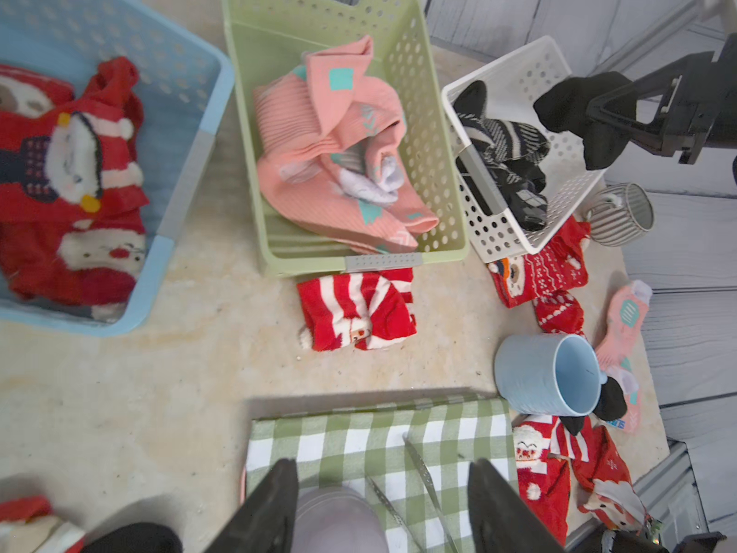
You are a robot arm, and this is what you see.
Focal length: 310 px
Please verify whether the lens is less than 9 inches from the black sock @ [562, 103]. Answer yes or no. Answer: no
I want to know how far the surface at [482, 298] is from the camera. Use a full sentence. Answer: As far as I can tell, the surface at [482, 298] is 16.7 inches from the camera.
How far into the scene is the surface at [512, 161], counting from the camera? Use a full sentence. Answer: The z-distance from the camera to the surface at [512, 161] is 16.1 inches.
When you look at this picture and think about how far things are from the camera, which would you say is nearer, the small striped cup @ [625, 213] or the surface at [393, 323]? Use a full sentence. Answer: Measured from the camera, the closer of the small striped cup @ [625, 213] and the surface at [393, 323] is the surface at [393, 323].
